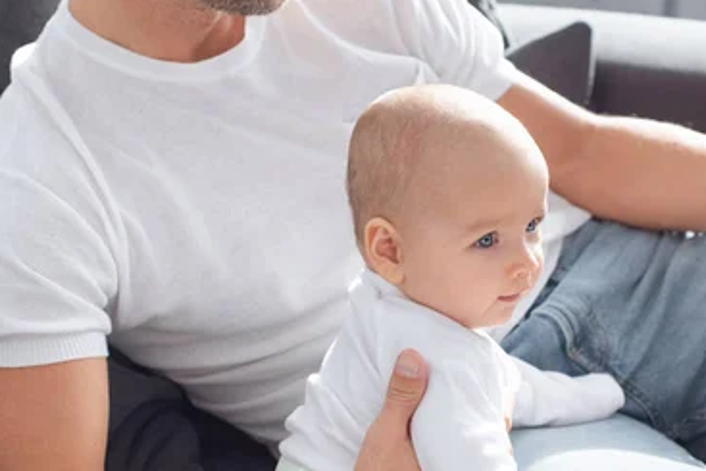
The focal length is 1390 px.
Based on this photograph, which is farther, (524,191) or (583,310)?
(583,310)

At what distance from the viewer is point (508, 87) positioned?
1.59 metres

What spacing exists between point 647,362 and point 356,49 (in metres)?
0.48

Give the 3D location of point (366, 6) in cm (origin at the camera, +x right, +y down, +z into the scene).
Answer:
(2, -26, 155)

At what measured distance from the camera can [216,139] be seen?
56.1 inches

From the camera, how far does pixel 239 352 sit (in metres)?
1.45

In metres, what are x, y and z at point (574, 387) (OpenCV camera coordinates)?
(0.23, 0.16, 1.42)

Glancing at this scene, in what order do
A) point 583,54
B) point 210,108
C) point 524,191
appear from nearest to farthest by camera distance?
point 524,191 → point 210,108 → point 583,54

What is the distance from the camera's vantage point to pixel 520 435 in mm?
1357

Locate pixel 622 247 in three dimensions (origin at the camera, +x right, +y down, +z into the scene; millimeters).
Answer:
(316, 14, 1629)

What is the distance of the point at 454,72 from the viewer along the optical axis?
158cm

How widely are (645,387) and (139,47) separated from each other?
669 millimetres

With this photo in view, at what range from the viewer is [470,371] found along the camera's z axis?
3.72ft

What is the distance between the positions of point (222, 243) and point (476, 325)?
338 millimetres

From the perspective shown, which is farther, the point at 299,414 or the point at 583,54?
the point at 583,54

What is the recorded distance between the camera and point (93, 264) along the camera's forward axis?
4.32 ft

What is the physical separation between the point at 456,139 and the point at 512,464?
0.26 m

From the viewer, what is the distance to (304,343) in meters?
1.45

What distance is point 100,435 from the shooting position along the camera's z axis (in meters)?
1.27

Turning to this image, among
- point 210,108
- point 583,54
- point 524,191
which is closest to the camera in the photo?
point 524,191

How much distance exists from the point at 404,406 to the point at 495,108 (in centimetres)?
25

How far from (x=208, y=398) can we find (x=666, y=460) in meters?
0.51

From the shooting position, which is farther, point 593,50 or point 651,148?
point 593,50
